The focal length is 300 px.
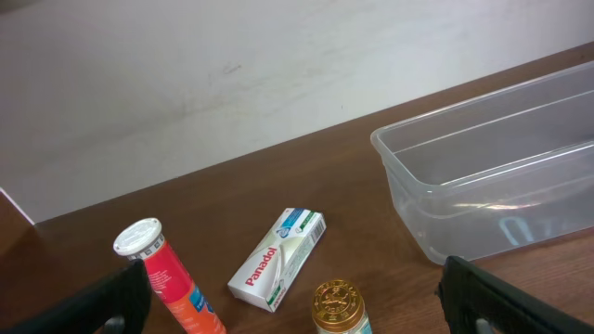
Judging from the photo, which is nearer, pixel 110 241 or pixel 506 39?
pixel 110 241

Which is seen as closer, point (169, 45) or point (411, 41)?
point (169, 45)

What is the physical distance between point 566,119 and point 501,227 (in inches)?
7.90

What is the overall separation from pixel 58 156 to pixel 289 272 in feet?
1.780

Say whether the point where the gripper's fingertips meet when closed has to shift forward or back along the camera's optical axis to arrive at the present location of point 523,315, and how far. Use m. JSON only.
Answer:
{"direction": "back", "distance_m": 0.034}

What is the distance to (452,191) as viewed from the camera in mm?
223

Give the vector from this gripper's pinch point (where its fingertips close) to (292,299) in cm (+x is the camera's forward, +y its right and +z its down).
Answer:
(19.9, -0.4, 9.6)

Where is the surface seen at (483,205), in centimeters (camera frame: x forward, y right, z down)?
(23.4, 14.5, 3.0)

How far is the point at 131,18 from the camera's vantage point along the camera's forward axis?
0.492 metres

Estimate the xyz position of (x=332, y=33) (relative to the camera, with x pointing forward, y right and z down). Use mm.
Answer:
(547, 63, -243)

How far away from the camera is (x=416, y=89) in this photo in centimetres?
61.7

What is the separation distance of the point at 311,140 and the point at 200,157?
22.8cm

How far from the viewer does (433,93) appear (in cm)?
62.2

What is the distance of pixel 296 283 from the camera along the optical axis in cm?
30.9

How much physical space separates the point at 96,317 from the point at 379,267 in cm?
26.7

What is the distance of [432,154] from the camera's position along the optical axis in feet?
1.129

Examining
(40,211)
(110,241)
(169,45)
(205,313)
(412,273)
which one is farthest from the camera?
(40,211)

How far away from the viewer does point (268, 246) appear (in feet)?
1.056

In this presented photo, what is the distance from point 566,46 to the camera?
620mm

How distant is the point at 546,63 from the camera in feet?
1.930

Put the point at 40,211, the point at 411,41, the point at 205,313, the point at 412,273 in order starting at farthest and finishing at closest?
the point at 40,211 → the point at 411,41 → the point at 412,273 → the point at 205,313

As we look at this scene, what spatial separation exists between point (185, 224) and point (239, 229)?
0.106 m

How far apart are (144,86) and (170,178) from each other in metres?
0.190

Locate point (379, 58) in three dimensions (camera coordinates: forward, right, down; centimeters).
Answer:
(57.8, 15.6, -20.9)

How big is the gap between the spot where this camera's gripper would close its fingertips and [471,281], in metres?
0.050

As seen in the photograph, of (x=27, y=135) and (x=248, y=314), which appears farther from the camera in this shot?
(x=27, y=135)

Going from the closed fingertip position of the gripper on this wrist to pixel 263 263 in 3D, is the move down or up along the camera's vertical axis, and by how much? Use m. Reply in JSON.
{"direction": "down", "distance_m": 0.063}
